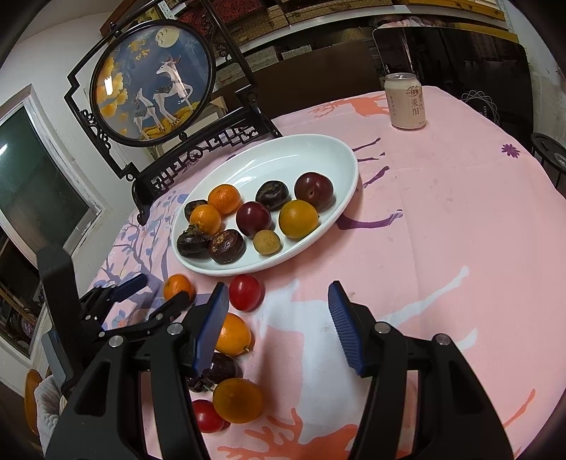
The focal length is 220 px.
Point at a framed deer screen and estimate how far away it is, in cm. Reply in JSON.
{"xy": [152, 85], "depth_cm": 32.8}
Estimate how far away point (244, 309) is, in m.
0.180
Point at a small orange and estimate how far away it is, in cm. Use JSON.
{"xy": [178, 286], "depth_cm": 21.4}
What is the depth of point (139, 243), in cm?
39.0
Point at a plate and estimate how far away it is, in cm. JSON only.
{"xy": [318, 152], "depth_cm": 29.0}
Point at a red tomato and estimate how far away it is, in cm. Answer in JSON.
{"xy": [245, 292], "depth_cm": 17.8}
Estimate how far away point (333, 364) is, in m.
0.129
